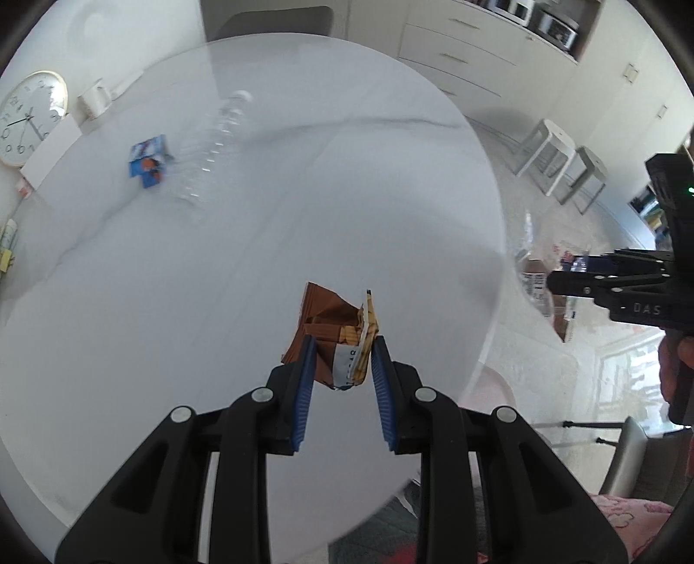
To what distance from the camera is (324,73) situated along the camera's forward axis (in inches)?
15.72

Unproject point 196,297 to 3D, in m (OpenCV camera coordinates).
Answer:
(-0.133, 0.014, 0.220)

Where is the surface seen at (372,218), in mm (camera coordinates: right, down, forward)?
(31, -64, 262)

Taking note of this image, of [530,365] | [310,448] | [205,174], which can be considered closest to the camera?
[310,448]

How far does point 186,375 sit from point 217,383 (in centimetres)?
3.2

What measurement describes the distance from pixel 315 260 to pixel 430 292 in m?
0.11

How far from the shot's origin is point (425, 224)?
0.26 metres

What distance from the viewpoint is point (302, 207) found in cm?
26.3

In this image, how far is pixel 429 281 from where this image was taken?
24.0 centimetres

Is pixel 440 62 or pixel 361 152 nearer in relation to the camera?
pixel 361 152

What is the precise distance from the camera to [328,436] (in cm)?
18.4

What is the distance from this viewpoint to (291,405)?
0.239ft

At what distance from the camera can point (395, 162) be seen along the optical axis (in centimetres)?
29.8

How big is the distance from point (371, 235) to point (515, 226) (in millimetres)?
1376

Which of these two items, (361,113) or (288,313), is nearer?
(288,313)

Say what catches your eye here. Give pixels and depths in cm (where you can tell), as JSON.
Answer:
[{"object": "blue crumpled packet", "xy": [149, 160], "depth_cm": 23.6}, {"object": "round white table", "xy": [260, 269], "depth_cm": 23.4}, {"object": "crumpled brown wrapper", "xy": [332, 325]}, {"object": "white mug", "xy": [95, 100]}, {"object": "clear plastic bottle", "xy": [212, 147]}, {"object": "wall clock", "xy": [30, 117]}]

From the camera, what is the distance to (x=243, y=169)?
11.10 inches

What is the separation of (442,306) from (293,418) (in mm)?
194
